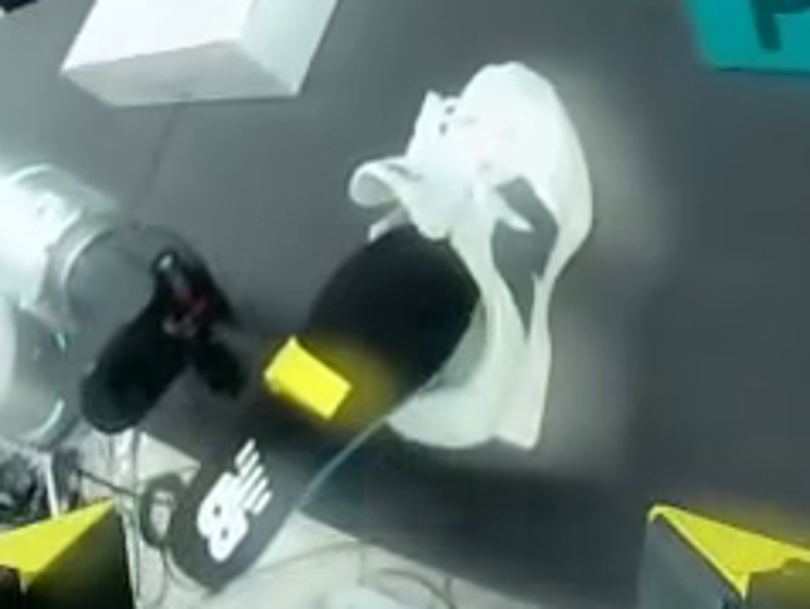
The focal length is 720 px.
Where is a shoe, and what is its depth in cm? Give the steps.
Pixel: (491, 182)
Edges: (455, 99), (513, 445)
Size in pixels = √((513 − 455)² + (445 − 99)²) = 351 px
Real size ≈ 24.0 cm
Depth = focal length × real size ÷ size in pixels = 720 × 24.0 ÷ 351 = 49.2 cm
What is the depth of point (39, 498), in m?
1.841
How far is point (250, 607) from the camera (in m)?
1.431
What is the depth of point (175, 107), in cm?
85.2
